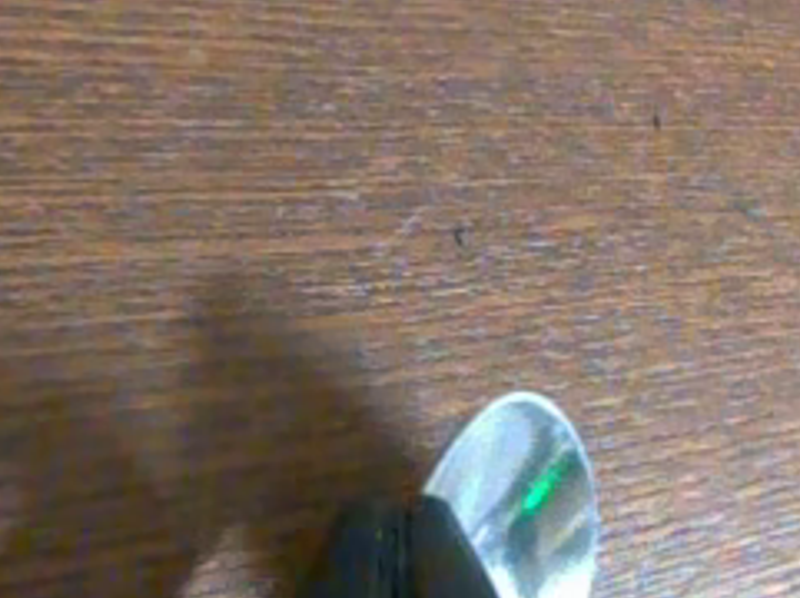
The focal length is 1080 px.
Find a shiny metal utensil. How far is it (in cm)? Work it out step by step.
Position in the image: (516, 470)
Edges: (473, 419), (588, 597)
Size in pixels = √((588 − 473)² + (597 − 419)²) = 212 px
Physical size ≈ 2.5 cm
Depth = focal length × physical size / size in pixels = 1080 × 2.5 / 212 = 12.7 cm
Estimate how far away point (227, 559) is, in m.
0.106
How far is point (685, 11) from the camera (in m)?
0.164
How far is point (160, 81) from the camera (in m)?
0.117
